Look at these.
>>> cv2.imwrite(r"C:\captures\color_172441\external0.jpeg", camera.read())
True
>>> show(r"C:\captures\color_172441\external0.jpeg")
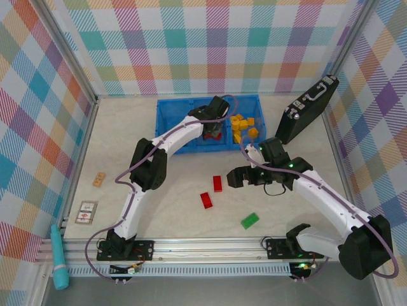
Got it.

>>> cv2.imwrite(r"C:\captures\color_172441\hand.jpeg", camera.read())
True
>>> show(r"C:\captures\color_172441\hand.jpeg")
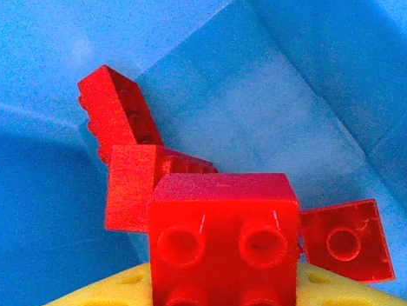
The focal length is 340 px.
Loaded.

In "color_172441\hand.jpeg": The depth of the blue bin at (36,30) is 14.3 centimetres.
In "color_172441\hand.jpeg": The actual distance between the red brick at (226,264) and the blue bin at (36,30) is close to 12.8 centimetres.
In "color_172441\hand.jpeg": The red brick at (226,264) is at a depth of 6.9 centimetres.
